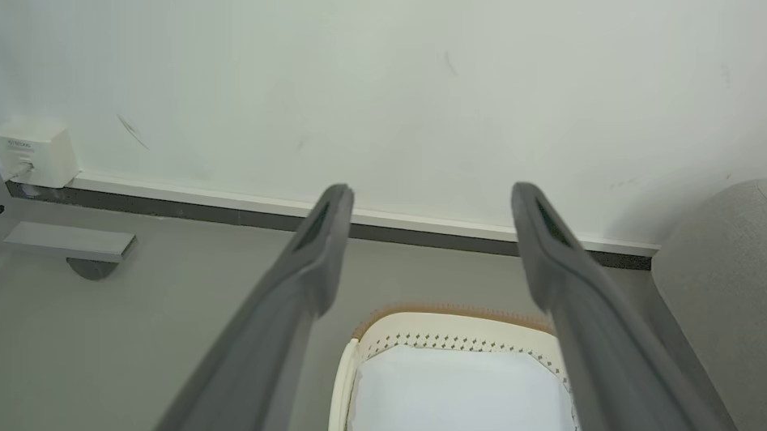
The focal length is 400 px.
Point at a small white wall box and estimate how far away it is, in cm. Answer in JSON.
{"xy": [34, 151], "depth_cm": 57.9}
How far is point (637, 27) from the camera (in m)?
0.56
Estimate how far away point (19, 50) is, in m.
0.54
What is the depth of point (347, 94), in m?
0.60
